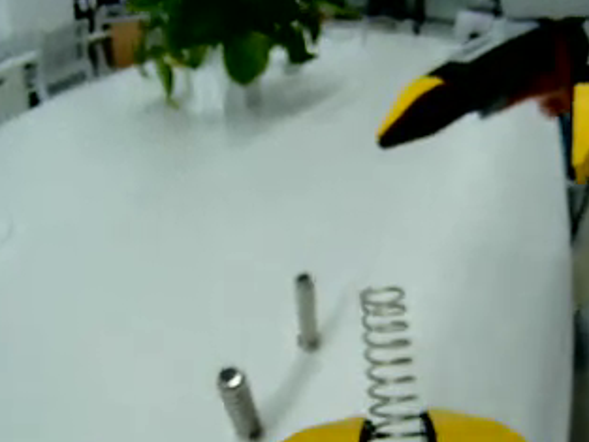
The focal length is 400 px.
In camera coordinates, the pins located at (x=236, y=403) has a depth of 187 millimeters.
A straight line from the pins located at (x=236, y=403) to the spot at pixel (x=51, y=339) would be 190 millimeters long.
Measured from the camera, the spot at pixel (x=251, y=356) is 260 millimeters away.
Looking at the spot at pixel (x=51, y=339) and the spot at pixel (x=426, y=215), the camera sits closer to the spot at pixel (x=51, y=339).
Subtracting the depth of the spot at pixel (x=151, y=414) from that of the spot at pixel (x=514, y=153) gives 299 millimeters.
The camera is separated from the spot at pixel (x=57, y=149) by 607 millimeters.
